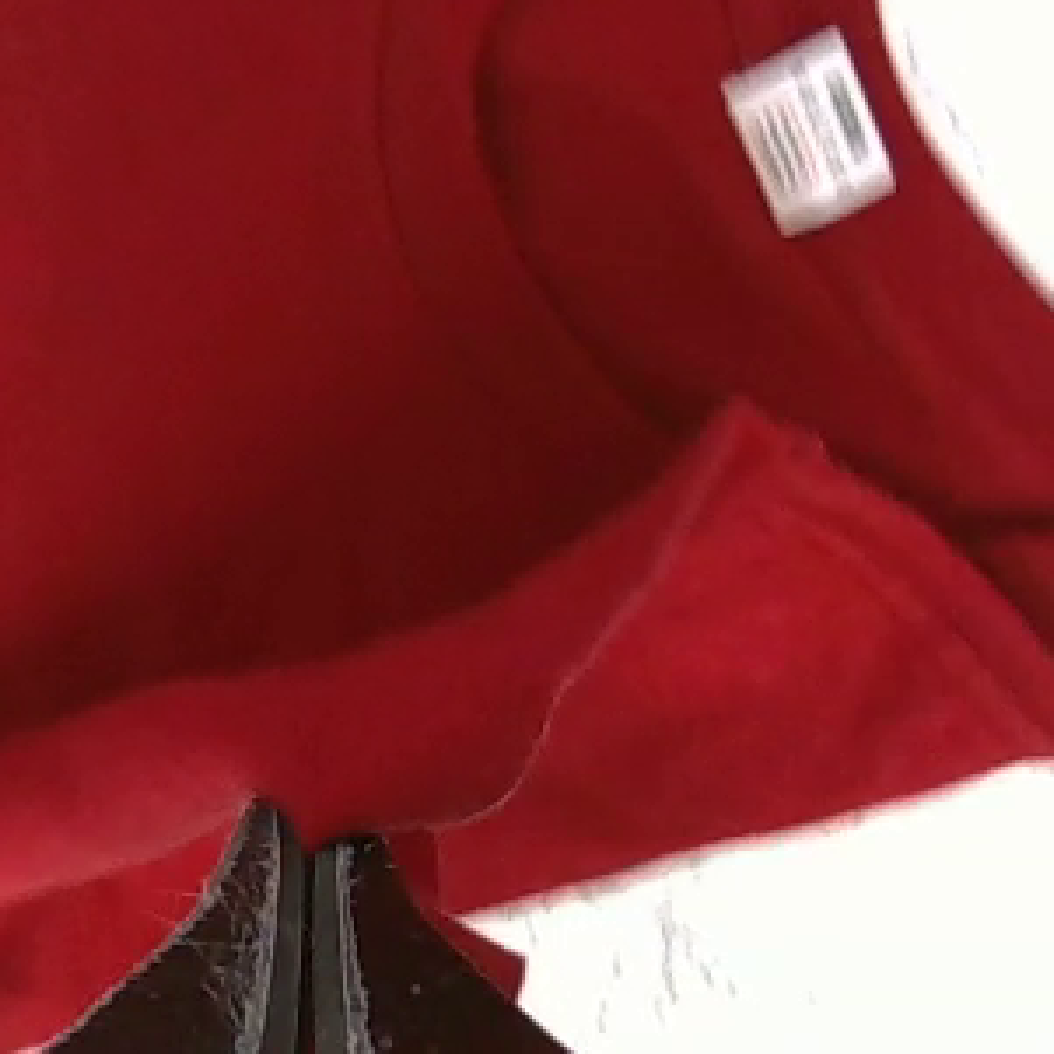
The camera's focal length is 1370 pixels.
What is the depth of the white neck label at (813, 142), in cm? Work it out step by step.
Physical size ≈ 3.0 cm
Endpoints: (777, 54), (845, 216)
Apparent size = √((845 − 777)² + (216 − 54)²) = 176 px
Depth = focal length × physical size / apparent size = 1370 × 3.0 / 176 = 23.4 cm
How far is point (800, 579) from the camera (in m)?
0.265
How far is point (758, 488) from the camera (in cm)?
25.6
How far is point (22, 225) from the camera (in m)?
0.270
